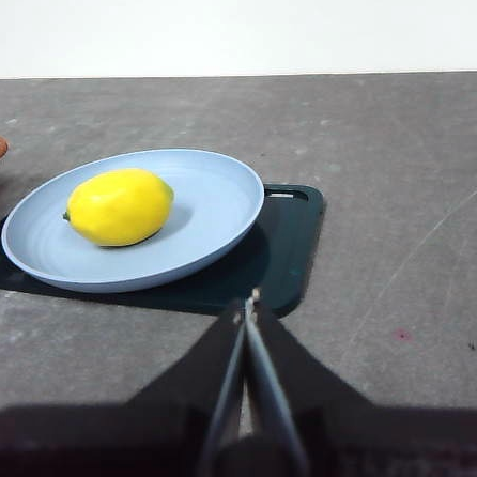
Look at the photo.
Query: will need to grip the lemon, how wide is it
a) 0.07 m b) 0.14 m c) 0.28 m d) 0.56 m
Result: a
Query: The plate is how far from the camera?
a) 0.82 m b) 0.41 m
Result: b
